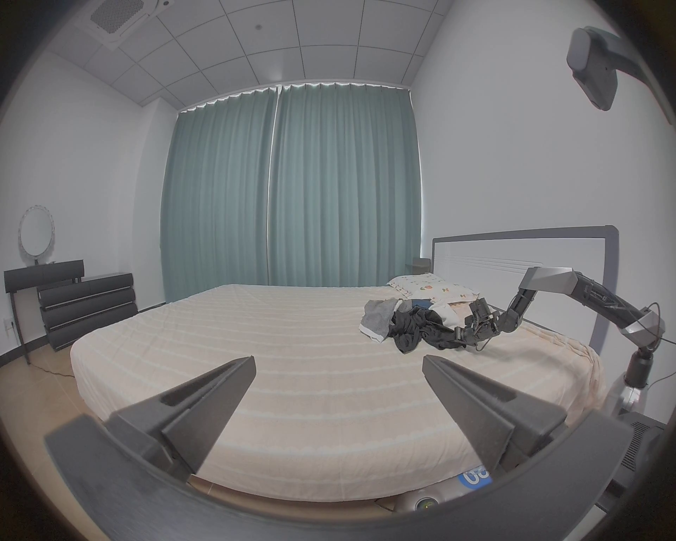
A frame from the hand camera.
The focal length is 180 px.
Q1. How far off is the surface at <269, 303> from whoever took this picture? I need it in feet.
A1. 4 ft

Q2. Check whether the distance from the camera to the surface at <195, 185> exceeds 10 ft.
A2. nope

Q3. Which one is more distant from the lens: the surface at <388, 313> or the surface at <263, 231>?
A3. the surface at <263, 231>

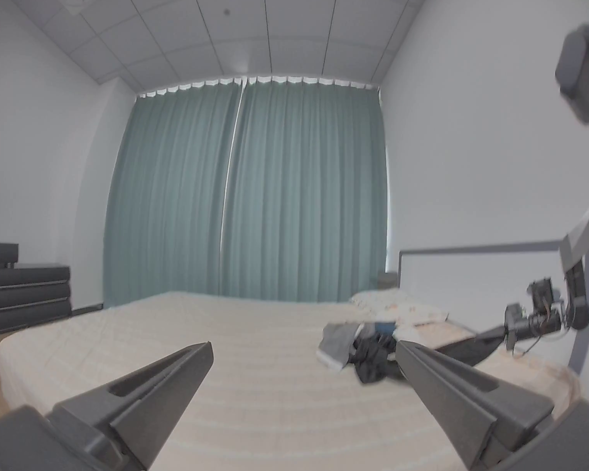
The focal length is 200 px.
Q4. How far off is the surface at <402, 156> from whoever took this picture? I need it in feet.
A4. 6 ft

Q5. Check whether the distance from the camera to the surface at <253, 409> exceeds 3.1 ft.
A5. nope

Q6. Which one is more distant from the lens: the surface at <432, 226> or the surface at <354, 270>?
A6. the surface at <354, 270>

